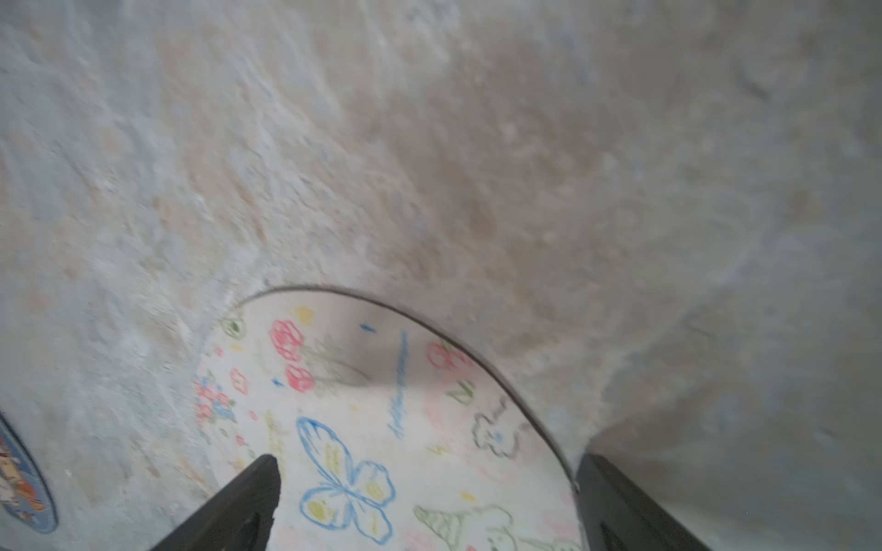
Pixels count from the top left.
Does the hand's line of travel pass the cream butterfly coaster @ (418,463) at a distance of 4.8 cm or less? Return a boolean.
true
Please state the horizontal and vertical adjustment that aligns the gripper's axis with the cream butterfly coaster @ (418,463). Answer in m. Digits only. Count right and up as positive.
[-0.005, -0.022]
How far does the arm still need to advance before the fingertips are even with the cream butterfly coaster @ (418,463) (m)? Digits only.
0.016
